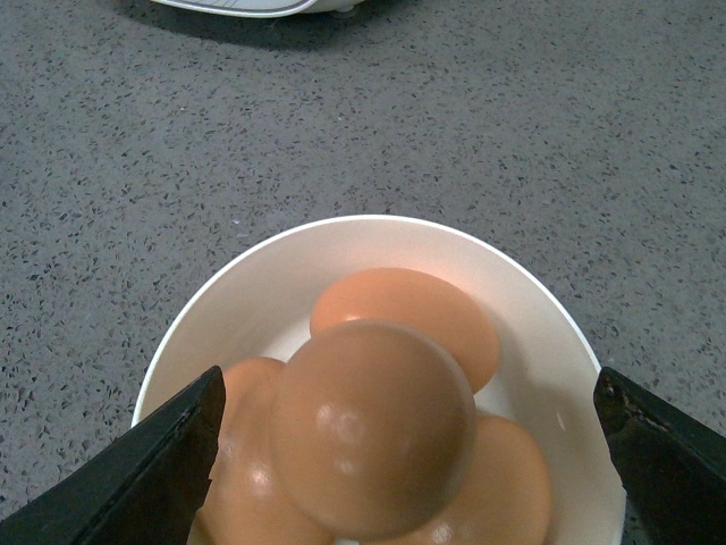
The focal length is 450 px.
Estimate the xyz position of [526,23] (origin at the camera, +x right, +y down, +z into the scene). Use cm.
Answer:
(9.0, -14.2, 24.8)

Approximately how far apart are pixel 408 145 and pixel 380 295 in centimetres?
10.3

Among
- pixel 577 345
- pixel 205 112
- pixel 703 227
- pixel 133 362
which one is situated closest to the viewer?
pixel 577 345

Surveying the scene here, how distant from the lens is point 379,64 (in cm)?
23.1

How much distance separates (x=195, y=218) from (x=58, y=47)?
0.460ft

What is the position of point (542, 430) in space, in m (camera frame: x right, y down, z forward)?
(0.049, 0.041, 0.122)

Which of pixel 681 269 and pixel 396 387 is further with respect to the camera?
pixel 681 269

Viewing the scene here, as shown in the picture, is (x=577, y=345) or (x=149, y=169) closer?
(x=577, y=345)

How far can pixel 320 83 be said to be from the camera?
0.735ft

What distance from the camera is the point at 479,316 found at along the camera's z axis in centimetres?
12.8

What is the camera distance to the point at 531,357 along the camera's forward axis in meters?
0.126

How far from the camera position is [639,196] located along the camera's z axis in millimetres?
194

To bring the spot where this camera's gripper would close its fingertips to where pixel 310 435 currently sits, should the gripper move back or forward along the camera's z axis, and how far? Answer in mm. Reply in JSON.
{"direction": "back", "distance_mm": 24}

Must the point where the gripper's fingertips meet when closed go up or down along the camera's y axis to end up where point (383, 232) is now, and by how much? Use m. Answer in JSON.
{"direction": "up", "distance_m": 0.036}

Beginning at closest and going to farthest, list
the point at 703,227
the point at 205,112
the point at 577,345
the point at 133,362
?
1. the point at 577,345
2. the point at 133,362
3. the point at 703,227
4. the point at 205,112

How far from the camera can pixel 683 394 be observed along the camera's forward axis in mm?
156

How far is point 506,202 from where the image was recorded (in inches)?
7.54

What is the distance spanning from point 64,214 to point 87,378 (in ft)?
0.246

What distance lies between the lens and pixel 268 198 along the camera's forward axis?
19.1cm

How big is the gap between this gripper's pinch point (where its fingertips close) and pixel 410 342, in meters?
0.022

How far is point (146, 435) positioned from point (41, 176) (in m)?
0.175

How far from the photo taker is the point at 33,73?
0.739ft

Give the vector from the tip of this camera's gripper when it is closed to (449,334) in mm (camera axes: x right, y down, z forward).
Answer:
(15, -7, 22)

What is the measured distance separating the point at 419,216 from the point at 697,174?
12.9cm

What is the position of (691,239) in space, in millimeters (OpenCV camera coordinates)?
(135, -16, 185)

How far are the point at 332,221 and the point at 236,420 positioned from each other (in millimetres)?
59

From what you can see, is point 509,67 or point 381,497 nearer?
point 381,497
